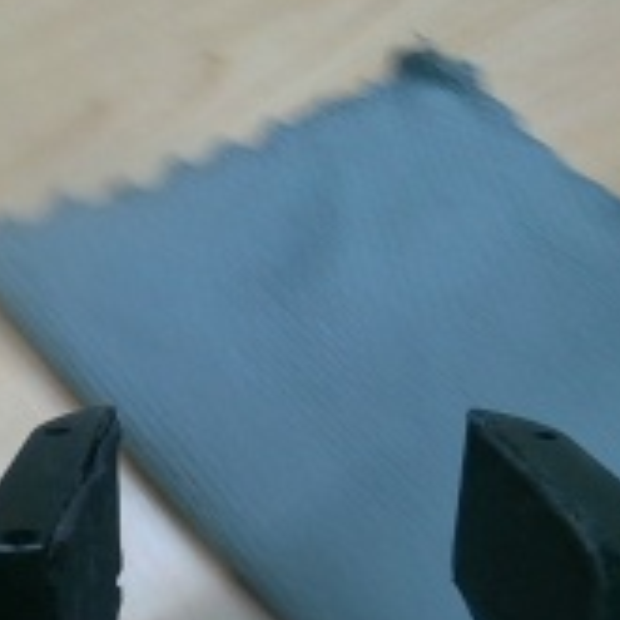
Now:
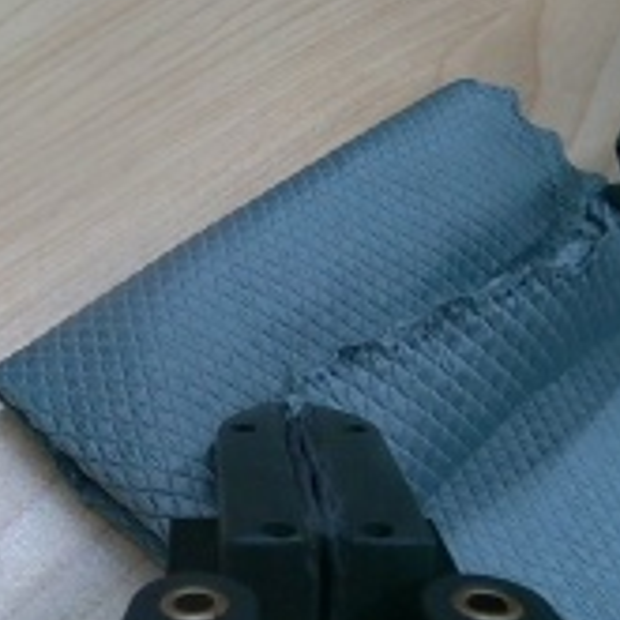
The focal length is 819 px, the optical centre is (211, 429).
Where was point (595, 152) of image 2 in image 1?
out of view
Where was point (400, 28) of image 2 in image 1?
out of view
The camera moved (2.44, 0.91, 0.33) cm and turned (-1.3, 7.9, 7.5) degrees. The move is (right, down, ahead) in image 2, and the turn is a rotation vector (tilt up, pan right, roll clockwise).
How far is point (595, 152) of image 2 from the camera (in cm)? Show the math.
In image 1: out of view, so can't triangulate
Estimated depth ≈ 18.6 cm
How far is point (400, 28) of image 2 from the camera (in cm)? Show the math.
In image 1: out of view, so can't triangulate
Estimated depth ≈ 20.3 cm
